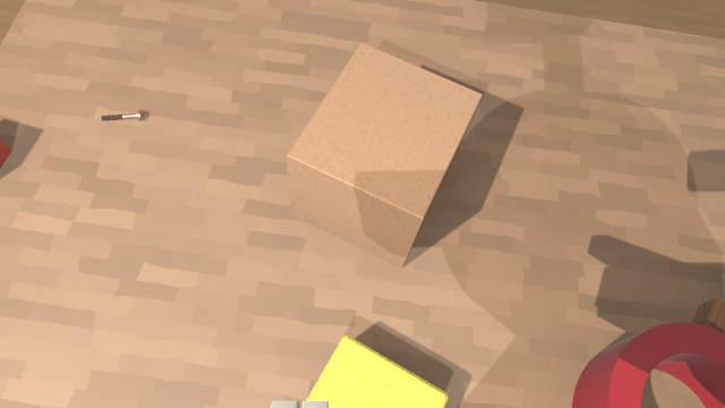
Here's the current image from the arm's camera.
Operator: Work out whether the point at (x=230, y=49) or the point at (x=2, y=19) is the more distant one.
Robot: the point at (x=2, y=19)
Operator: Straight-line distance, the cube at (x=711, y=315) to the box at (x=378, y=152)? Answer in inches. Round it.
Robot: 10 inches
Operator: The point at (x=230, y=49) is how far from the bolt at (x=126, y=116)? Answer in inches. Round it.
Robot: 4 inches
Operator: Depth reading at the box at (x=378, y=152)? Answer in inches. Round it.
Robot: 13 inches
